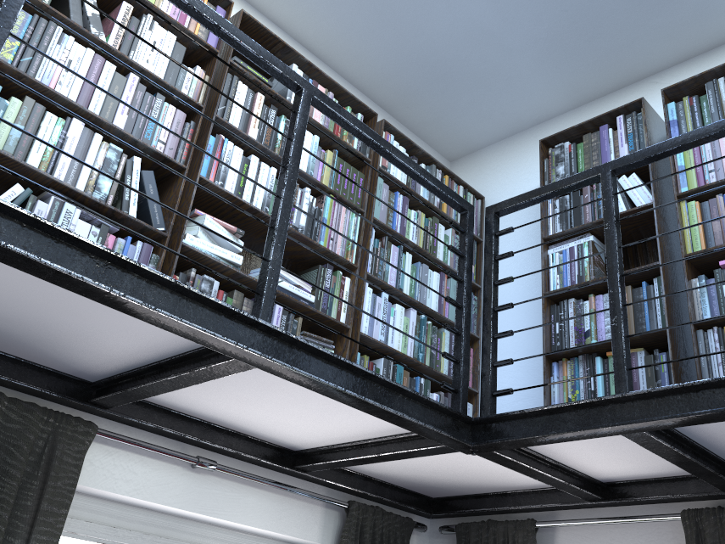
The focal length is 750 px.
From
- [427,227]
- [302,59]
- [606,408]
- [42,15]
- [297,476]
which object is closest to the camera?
[606,408]

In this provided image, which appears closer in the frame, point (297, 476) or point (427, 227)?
point (297, 476)

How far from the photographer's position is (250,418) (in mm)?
2704

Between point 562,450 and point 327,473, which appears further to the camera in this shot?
point 327,473

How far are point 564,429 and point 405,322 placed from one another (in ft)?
4.25

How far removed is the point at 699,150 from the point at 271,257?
2003 mm

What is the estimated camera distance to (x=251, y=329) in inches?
76.7

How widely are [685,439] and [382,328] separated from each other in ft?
4.48

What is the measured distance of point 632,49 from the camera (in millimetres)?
3613

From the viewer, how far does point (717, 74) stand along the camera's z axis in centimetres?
318

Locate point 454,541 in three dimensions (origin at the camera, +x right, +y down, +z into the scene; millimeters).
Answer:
(425, 1231, 3497)

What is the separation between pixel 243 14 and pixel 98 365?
1.64 metres

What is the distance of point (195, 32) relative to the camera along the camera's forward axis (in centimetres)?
296

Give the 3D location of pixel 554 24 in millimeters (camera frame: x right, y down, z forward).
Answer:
(922, -1190, 3526)

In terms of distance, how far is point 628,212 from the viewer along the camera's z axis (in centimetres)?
318

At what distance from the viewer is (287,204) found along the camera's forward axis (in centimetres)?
214

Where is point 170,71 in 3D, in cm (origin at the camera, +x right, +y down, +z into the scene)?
(-72, -75, 282)

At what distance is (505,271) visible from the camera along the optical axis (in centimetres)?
393

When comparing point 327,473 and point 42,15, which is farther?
point 327,473

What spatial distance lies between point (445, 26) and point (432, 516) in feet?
7.69

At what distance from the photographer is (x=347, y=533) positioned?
3.13 meters

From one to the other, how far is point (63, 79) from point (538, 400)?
94.2 inches

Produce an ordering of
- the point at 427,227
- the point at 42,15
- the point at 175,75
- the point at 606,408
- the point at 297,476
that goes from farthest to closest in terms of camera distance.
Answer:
the point at 427,227, the point at 297,476, the point at 175,75, the point at 42,15, the point at 606,408
